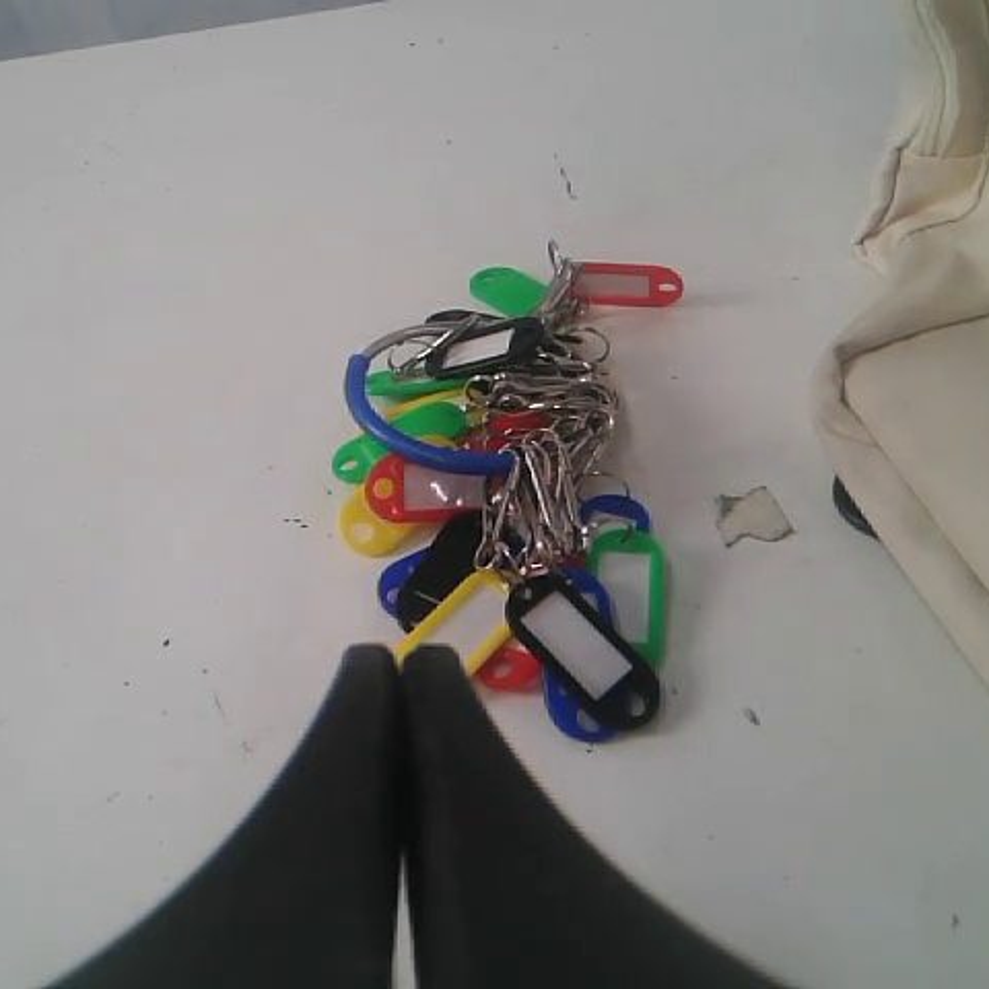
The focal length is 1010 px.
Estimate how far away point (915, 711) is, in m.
0.26
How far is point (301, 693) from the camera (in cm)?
28.1
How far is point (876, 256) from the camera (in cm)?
38.3
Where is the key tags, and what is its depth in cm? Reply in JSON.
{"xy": [524, 505], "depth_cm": 30.0}
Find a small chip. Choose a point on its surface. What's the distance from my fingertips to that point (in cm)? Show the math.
Where the fingertips would meet: pixel (398, 719), depth ≈ 12.0 cm
Small chip: pixel (751, 514), depth ≈ 30.9 cm
Forward = object depth - fingertip depth = 30.9 - 12.0 = 18.9 cm
Right of the fingertips ≈ 10.9 cm
Down from the fingertips ≈ -1.2 cm
Total distance = sqrt(forward^2 + right^2 + down^2) = sqrt(18.9^2 + 10.9^2 + (-1.2)^2) = 21.9 cm
